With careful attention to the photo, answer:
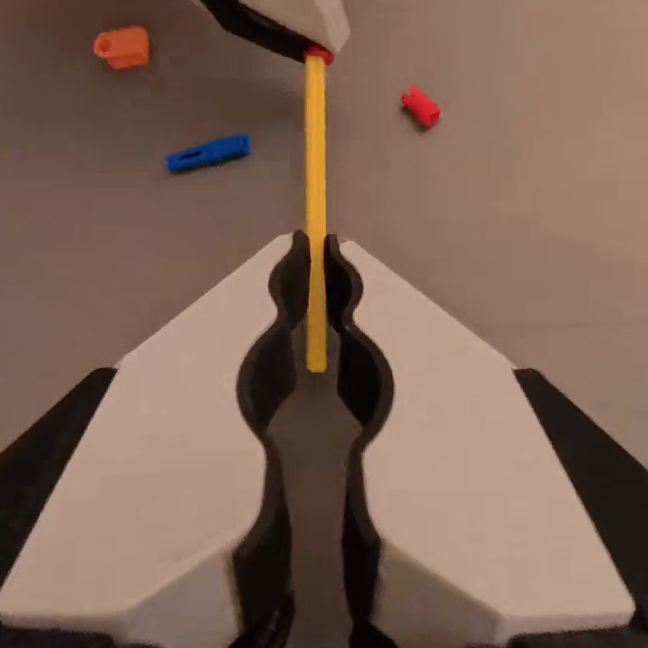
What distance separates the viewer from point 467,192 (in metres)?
0.159

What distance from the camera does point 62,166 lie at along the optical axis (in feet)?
0.663

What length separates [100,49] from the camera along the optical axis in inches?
7.53

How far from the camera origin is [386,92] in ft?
0.548

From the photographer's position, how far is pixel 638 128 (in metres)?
0.146

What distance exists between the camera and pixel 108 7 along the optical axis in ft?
0.656
